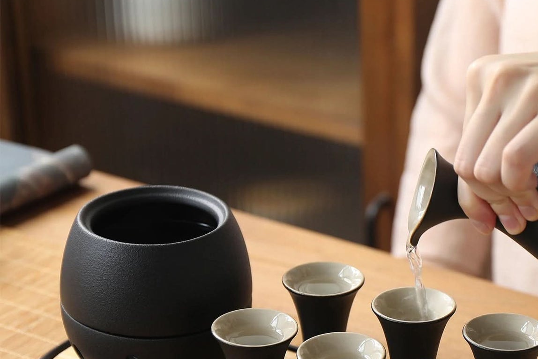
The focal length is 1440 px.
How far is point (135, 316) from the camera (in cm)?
75.5
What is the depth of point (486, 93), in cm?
75.1
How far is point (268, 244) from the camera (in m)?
1.01
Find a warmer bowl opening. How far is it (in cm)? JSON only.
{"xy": [153, 221], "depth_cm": 82.7}
